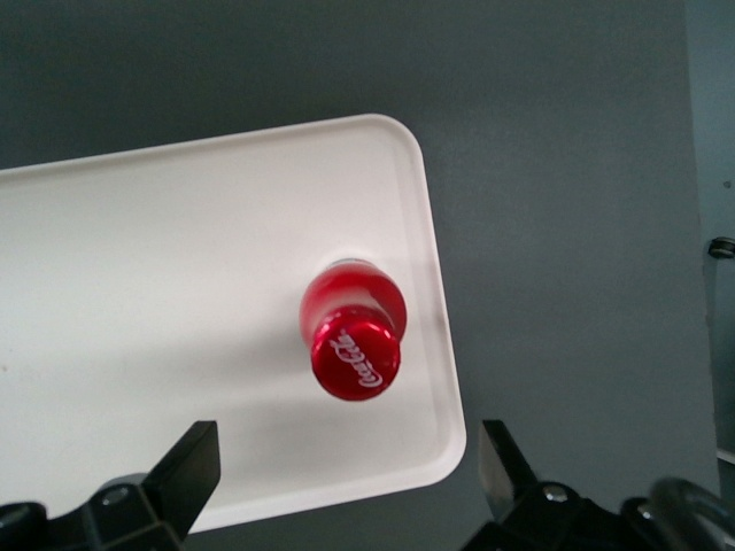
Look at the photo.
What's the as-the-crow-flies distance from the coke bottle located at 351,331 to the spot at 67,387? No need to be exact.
approx. 25 centimeters

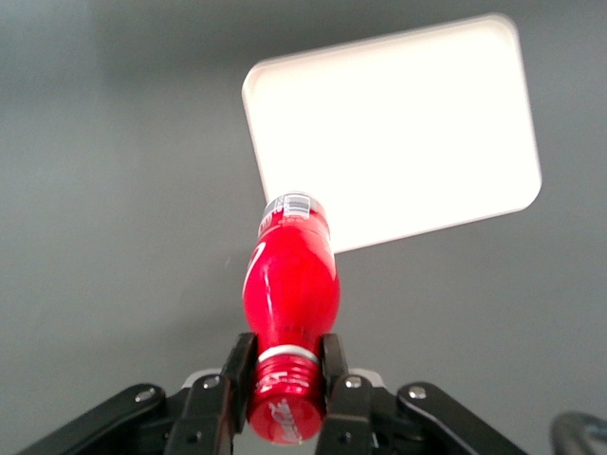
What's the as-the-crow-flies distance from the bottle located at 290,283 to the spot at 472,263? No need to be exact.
approx. 44 centimeters

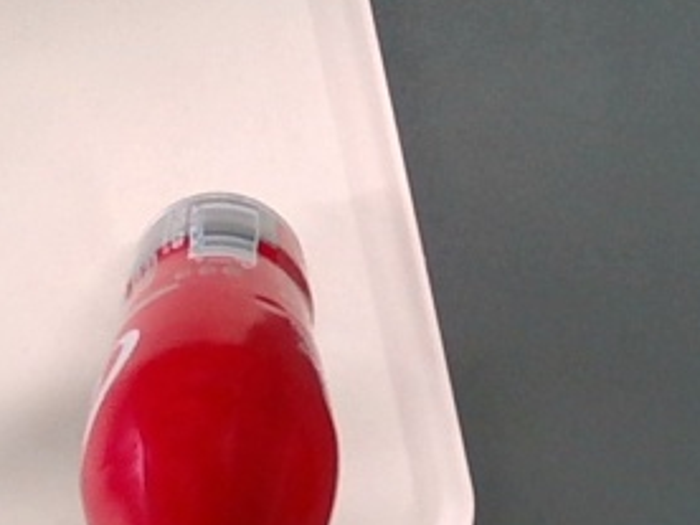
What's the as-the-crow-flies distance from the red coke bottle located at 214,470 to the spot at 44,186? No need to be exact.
approx. 20 centimeters

